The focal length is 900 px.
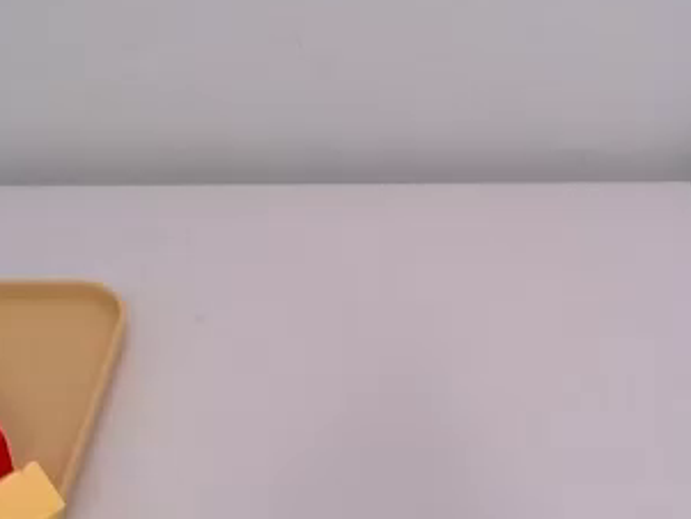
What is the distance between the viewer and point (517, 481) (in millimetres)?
353

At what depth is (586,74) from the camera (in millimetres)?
558

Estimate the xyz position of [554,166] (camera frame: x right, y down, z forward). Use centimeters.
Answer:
(13.9, -6.2, 59.1)

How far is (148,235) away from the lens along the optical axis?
1.692 ft

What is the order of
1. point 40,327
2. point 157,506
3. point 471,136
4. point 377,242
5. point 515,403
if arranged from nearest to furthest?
point 157,506 < point 515,403 < point 40,327 < point 377,242 < point 471,136

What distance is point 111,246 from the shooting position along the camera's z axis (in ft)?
1.661

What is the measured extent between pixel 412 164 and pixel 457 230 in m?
0.089

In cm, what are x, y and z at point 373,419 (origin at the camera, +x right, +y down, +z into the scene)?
(1.2, 6.9, 38.5)

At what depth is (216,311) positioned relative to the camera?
17.81 inches

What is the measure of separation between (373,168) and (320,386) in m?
0.223

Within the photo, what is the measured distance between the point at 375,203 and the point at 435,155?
67mm

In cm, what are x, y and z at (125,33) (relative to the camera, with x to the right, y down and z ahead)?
(-13.1, -13.5, 54.5)

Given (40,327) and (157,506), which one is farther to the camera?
(40,327)

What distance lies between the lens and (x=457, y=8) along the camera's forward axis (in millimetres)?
536

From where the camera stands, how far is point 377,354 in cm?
42.1

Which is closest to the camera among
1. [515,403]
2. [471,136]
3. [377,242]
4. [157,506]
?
[157,506]

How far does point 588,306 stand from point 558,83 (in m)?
0.174

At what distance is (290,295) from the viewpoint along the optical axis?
1.521 feet

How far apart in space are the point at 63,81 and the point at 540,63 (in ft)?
0.966

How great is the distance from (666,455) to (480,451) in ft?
0.253

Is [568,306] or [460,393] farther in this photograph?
[568,306]

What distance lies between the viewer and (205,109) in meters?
0.570
